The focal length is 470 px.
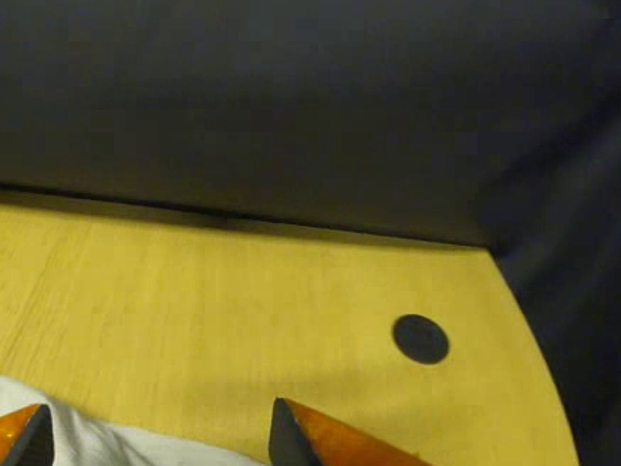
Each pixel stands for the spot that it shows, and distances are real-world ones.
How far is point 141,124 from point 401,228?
0.266 metres

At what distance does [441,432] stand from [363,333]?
0.364 ft

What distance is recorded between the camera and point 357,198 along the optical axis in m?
0.404

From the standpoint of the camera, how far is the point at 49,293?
290mm

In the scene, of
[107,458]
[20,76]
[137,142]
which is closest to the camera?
[107,458]

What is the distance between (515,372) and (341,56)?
0.325 m

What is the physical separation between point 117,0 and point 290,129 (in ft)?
0.543

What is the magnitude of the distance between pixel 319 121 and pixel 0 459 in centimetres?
31.4

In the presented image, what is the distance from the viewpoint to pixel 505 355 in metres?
0.378

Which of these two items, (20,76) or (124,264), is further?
(124,264)

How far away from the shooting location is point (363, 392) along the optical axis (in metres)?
0.306

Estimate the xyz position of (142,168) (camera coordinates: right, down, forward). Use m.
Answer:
(-0.133, -0.060, 0.345)

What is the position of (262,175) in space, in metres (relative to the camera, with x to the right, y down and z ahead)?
(-0.039, -0.053, 0.370)

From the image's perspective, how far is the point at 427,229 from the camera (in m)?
0.453

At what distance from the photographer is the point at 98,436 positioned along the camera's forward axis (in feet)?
0.686

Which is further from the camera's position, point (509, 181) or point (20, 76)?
point (509, 181)

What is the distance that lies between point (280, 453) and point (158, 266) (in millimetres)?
252

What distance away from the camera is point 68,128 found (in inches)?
11.95

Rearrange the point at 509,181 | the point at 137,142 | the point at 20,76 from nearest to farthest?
1. the point at 20,76
2. the point at 137,142
3. the point at 509,181

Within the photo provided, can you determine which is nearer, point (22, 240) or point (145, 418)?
point (145, 418)

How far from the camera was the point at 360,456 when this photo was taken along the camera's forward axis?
4.37 inches

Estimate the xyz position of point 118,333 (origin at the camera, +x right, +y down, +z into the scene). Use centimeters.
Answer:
(-12.8, 8.0, 28.4)

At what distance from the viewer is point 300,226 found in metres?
0.447
